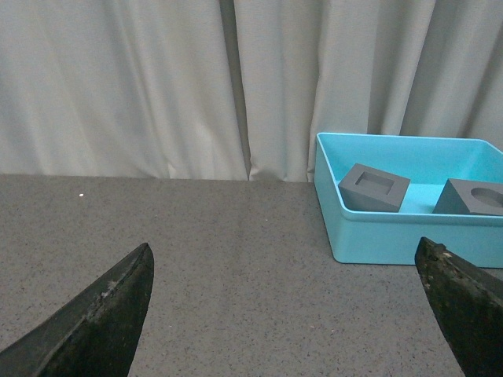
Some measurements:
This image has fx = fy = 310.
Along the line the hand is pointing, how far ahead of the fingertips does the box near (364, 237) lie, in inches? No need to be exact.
10 inches
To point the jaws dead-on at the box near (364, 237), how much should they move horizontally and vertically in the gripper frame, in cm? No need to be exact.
right: 14 centimeters and down: 19 centimeters
